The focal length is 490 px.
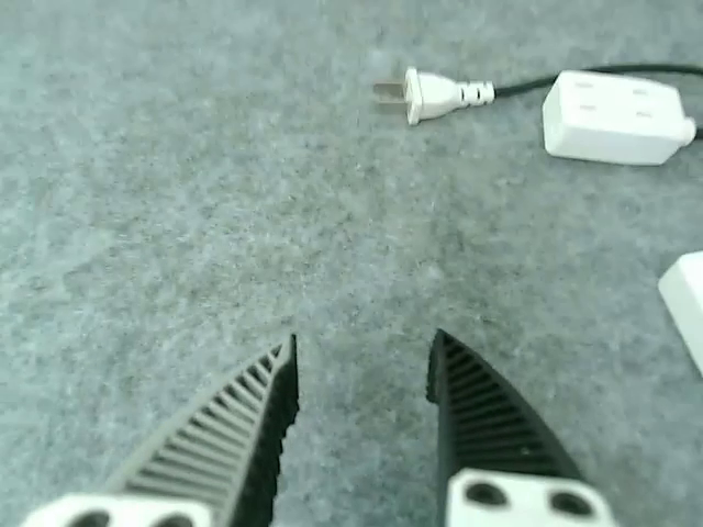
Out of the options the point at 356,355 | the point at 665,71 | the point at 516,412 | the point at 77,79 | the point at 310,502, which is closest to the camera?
the point at 516,412

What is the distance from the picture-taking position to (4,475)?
162mm

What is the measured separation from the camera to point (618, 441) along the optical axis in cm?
15.5

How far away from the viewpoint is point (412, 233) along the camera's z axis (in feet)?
0.64

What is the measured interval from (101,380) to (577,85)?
8.25 inches

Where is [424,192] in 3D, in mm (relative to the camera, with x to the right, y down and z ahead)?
(31, -30, 204)

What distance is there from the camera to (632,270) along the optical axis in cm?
18.2

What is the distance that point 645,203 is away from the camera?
0.639ft

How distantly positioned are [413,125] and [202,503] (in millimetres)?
184

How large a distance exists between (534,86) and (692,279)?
0.11m

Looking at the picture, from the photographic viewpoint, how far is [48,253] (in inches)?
7.99

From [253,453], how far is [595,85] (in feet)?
0.62

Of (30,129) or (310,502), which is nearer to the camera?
(310,502)

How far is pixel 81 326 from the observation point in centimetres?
18.6

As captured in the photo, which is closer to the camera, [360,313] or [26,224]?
[360,313]

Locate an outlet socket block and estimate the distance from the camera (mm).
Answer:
(615, 101), 192 mm

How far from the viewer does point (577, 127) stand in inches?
7.41

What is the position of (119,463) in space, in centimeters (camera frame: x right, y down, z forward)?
(-7.5, 6.5, 16.2)
